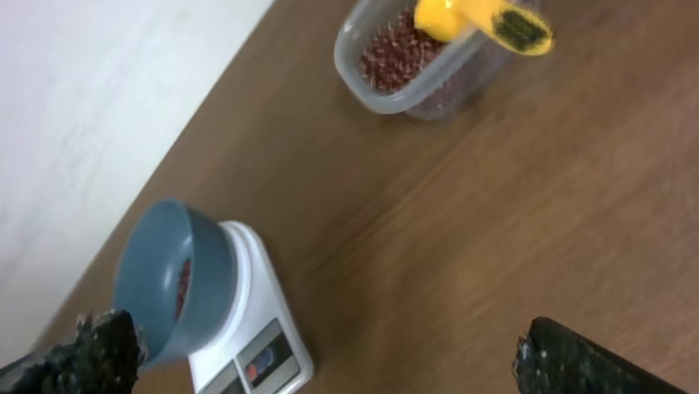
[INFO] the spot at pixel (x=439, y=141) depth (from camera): 346 mm
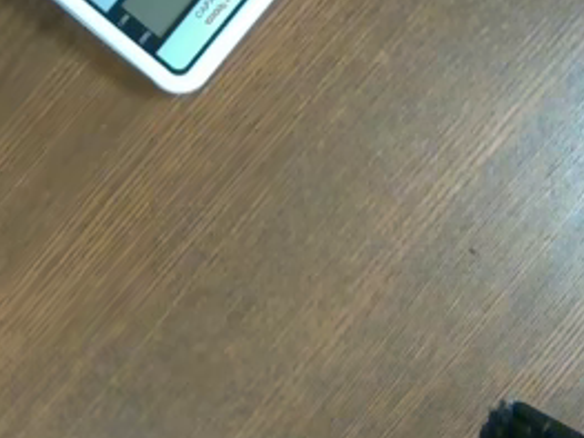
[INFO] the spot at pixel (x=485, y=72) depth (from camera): 307 mm
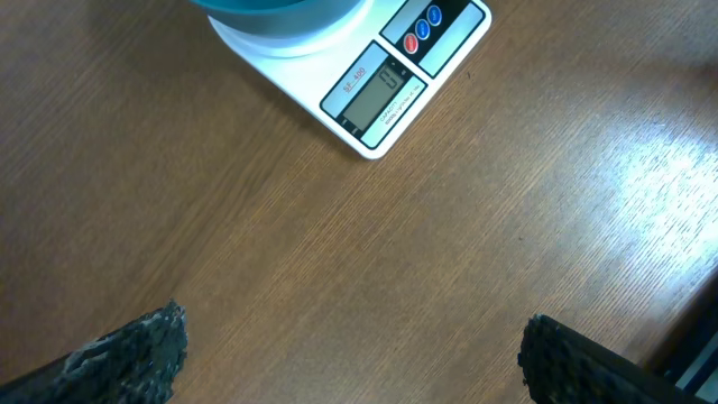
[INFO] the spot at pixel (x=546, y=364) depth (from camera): 87 mm
